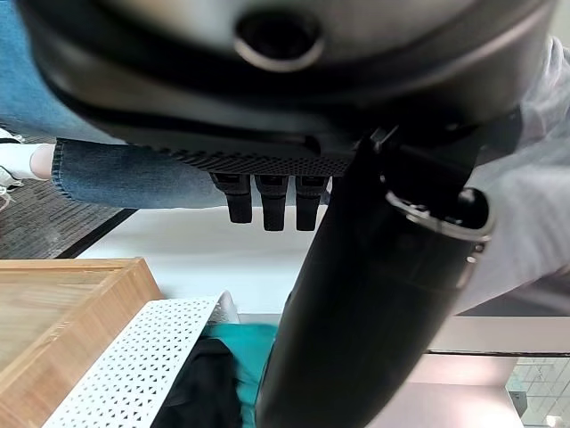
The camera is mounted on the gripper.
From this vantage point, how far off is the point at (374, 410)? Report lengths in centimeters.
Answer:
8.5 centimeters
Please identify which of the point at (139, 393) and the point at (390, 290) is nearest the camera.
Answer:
the point at (390, 290)
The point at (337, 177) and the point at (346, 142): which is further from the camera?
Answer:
the point at (337, 177)
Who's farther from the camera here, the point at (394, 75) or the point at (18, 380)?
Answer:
the point at (18, 380)
